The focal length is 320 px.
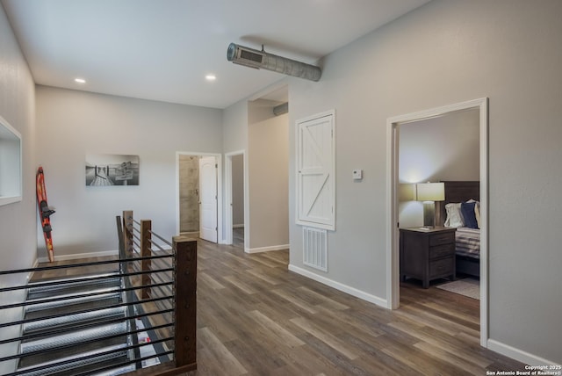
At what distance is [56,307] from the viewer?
14.8 ft

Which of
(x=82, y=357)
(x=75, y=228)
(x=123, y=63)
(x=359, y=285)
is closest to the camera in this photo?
(x=82, y=357)

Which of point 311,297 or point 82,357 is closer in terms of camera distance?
point 82,357

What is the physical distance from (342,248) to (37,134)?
544 cm

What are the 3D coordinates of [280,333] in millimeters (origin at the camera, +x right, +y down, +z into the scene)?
(-4, 1333, 2941)

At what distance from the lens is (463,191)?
5.61 m

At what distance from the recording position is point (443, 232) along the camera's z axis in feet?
14.0

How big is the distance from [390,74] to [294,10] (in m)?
1.19

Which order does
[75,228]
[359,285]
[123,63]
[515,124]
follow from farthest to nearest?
[75,228]
[123,63]
[359,285]
[515,124]

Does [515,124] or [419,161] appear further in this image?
[419,161]

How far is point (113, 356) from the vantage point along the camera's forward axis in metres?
3.91

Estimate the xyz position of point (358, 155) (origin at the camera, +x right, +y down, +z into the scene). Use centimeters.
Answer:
(92, -39, 380)

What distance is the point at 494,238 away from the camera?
2.59m

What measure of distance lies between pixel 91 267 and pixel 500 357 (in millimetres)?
5762

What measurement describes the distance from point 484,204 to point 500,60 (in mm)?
1153

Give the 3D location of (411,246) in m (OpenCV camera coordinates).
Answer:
(1.76, 0.79, 4.32)

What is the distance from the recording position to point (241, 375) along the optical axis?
7.59 feet

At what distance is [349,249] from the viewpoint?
398cm

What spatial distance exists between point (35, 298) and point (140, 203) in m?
2.35

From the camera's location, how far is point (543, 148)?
7.57 ft

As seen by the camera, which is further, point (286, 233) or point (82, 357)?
point (286, 233)

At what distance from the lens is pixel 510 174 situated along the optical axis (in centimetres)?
249

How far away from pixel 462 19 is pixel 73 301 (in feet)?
18.8
